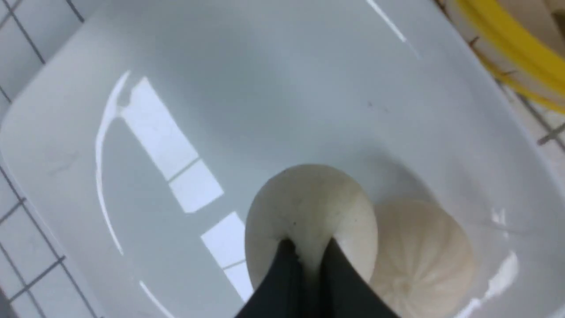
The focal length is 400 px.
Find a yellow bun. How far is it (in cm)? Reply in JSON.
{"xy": [310, 206], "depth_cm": 11.7}
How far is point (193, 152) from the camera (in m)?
0.22
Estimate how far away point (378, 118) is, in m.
0.19
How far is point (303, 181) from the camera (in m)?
0.12
